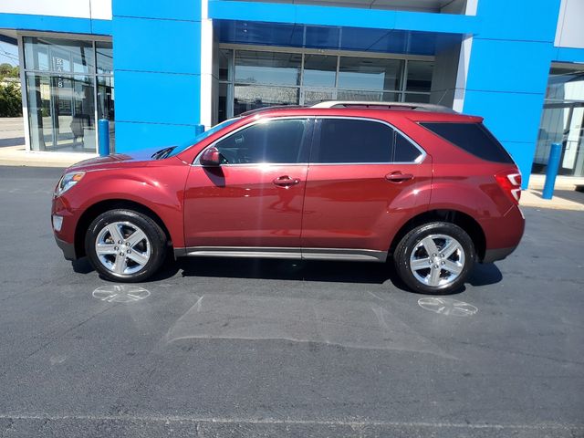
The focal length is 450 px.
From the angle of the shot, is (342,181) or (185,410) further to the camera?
(342,181)

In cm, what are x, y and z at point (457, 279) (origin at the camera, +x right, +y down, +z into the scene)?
(171, 63, 467)

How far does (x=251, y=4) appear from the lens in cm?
1110

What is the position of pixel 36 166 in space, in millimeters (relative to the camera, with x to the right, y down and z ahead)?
(-7496, -1542, 13266)

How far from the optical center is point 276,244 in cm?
457

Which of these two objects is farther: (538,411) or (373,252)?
(373,252)

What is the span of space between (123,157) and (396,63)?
12926mm

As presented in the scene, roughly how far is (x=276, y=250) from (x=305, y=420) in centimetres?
213

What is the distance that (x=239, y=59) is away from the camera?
1551cm

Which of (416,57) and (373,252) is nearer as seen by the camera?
(373,252)

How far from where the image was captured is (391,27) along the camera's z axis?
11.2 metres

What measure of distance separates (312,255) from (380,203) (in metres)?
0.85

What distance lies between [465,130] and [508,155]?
0.52 meters

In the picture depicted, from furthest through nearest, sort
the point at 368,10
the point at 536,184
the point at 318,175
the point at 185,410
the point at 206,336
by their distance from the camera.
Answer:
the point at 536,184 > the point at 368,10 > the point at 318,175 > the point at 206,336 > the point at 185,410

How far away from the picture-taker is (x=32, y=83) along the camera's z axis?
49.3ft

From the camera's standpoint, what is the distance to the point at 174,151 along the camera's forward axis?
4.77 metres

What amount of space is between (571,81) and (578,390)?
14.7 metres

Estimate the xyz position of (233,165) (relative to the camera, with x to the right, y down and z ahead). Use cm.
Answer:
(-58, -53, 445)

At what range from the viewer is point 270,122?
4.55 meters

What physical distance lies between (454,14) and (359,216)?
33.3 feet

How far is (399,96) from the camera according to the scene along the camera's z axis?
15953 mm

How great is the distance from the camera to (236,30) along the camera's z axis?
499 inches

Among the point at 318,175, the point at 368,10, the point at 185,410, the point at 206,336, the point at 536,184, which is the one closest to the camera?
the point at 185,410
